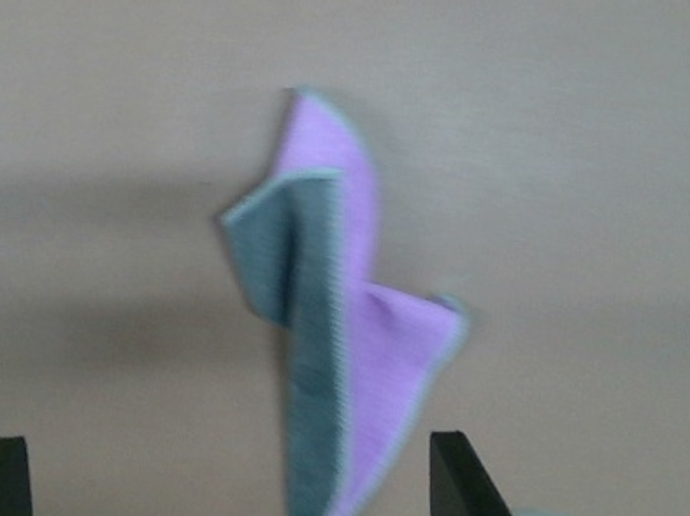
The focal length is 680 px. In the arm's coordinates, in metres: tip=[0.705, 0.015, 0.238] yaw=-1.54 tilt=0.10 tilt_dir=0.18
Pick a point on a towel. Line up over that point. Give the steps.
Towel: at (336, 325)
Spot straight below the gripper: (262, 291)
Gap right in the image ≈ 0.040 m
Gap up in the image ≈ -0.013 m
Image right, in the arm's axes = (cos(yaw), sin(yaw)) = (cos(-1.54), sin(-1.54)) = (0.031, -1.000)
Image up, in the arm's axes = (-sin(yaw), cos(yaw)) = (1.000, 0.031)
Move = gap right · image right + gap up · image up = 0.040 · (0.031, -1.000) + (-0.013) · (1.000, 0.031) = (-0.012, -0.040) m
Goal = tip + move = (0.705, 0.015) + (-0.012, -0.040) = (0.693, -0.025) m
Distance to move = √((-0.012)² + (-0.040)²) = 0.042 m
Lined up already (within 0.02 m)? 0.042 ≥ 0.02, so no
